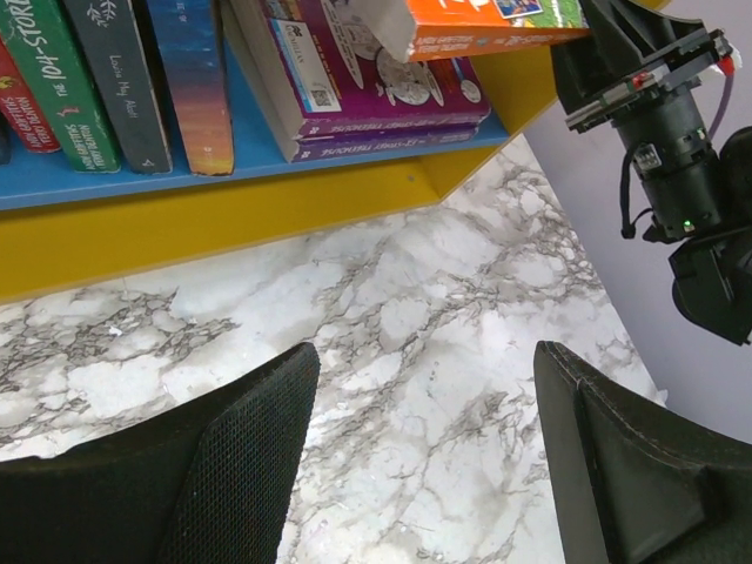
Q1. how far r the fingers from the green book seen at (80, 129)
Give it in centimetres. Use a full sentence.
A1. The distance separating the green book seen at (80, 129) from the fingertips is 22.2 centimetres.

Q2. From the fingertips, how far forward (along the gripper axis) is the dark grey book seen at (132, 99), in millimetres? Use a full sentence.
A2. In the pointing direction, the distance still to close between the jaws and the dark grey book seen at (132, 99) is 146 millimetres.

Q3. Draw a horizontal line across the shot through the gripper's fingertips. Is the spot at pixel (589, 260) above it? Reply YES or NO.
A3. YES.

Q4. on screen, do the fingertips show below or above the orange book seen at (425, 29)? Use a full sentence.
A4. The fingertips appear below the orange book seen at (425, 29) in the 2D image.

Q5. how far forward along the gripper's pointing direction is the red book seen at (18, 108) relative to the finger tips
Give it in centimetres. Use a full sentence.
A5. Ignoring sideways offset, the red book seen at (18, 108) is ahead of the fingertips along the gripper's pointing direction by 13.8 centimetres.

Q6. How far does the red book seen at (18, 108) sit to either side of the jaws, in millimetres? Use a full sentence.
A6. The horizontal offset in the image from the tool tip to the red book seen at (18, 108) is 195 millimetres to the left.

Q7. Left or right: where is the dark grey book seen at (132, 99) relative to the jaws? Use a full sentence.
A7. Relative to the gripper, the dark grey book seen at (132, 99) is on the left.

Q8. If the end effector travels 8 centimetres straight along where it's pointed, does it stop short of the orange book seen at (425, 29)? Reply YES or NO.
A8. YES

